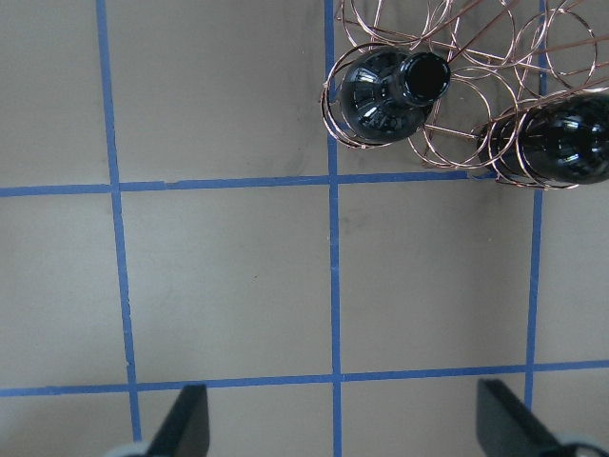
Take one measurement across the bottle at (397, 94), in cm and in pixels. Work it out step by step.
Real size ~ 7.1 cm
Endpoints: (351, 63), (427, 115)
Size in pixels = sqrt((427 - 351)**2 + (115 - 63)**2) = 92 px
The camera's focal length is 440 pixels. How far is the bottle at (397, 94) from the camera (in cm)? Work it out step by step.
Distance = focal length * real size / size in pixels = 440 * 7.1 / 92 = 34.0 cm
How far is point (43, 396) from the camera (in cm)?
52.9
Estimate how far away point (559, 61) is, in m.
0.489
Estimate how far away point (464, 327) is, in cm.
53.2
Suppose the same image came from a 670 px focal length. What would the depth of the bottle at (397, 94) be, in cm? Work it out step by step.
Distance = focal length * real size / size in pixels = 670 * 7.1 / 92 = 51.7 cm
